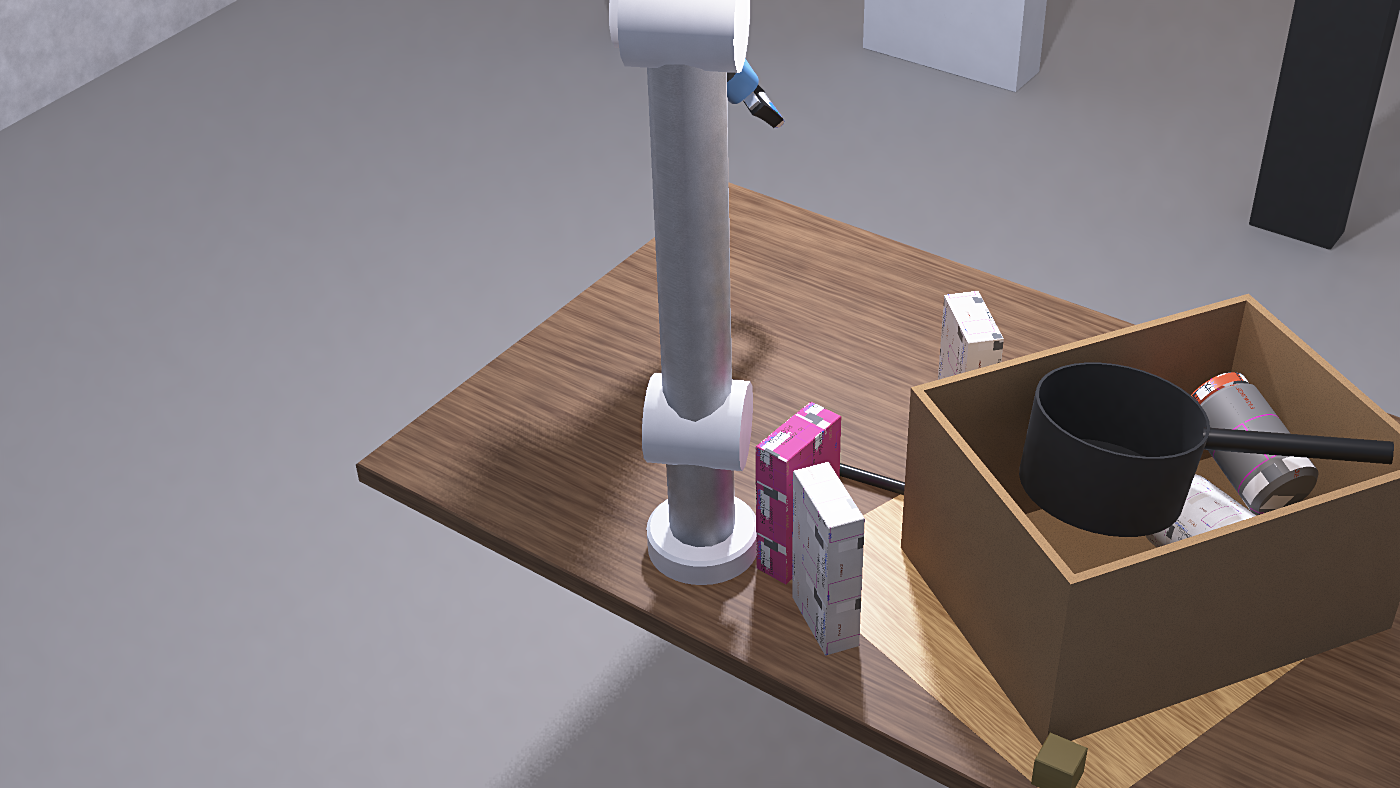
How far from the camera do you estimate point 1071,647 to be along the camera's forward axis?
59.15 inches

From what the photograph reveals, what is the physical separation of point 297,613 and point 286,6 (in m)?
2.465

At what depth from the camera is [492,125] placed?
13.867ft

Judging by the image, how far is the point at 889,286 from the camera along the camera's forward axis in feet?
7.181

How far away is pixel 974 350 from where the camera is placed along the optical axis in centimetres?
180.4

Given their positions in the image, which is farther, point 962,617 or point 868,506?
point 868,506

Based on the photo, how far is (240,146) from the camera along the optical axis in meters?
4.180

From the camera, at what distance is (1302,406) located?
1722 millimetres

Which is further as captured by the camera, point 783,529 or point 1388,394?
point 1388,394

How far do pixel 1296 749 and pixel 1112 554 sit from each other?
29.1cm

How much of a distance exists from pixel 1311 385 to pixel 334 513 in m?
1.924

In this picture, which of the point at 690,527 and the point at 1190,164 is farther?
the point at 1190,164

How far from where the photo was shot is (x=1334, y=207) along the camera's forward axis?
3.620 meters

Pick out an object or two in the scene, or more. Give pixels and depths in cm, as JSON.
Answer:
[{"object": "cube", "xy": [1059, 763], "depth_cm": 152.5}, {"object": "jar", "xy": [1252, 470], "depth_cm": 163.0}]

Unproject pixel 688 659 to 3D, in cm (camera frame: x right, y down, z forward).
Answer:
(-1.9, 44.3, 279.3)

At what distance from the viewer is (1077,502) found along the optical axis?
161.5 centimetres

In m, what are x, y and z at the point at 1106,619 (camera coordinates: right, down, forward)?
(0.363, 0.202, 1.498)

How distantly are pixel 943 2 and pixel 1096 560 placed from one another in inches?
108.59
